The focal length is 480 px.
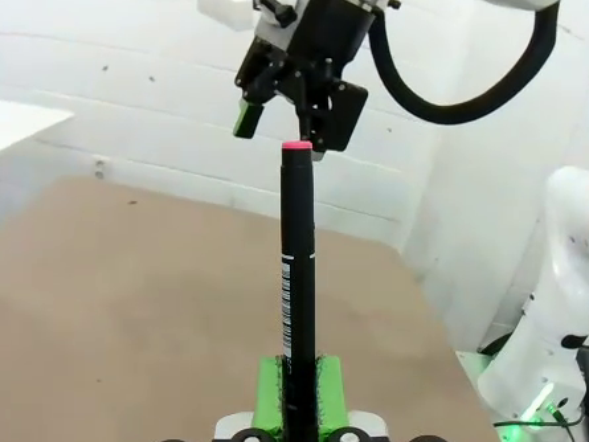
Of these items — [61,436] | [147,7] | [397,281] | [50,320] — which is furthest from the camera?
[147,7]

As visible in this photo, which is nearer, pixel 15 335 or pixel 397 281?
pixel 15 335

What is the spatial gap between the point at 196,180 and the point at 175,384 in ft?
4.558

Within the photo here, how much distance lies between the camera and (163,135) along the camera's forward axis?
165.4 centimetres

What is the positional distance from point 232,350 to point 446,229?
4.973 feet

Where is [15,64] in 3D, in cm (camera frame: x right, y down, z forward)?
(-103.4, -60.4, 151.5)

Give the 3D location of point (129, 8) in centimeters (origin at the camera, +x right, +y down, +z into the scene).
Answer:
(-56.1, -73.9, 147.4)

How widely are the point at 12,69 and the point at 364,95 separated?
166.7 centimetres

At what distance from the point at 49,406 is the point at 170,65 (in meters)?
1.433

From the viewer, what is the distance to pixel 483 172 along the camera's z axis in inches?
68.14

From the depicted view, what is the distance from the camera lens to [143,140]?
65.37 inches

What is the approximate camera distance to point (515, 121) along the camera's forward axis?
165.3 cm

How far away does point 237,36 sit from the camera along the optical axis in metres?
1.527

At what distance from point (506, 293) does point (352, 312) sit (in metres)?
1.609

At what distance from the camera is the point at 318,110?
1.307ft

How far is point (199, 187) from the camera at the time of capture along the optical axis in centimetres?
174.4

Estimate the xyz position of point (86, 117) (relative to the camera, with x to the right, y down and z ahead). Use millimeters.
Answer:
(-755, -390, 1616)

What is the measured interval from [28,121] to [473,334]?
1.911m

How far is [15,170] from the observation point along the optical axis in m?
1.677

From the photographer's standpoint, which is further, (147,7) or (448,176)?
(448,176)

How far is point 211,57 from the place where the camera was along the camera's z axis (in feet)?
5.104

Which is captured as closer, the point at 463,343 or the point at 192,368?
the point at 192,368

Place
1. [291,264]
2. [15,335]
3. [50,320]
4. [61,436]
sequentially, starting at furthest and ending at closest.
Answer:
1. [50,320]
2. [15,335]
3. [61,436]
4. [291,264]
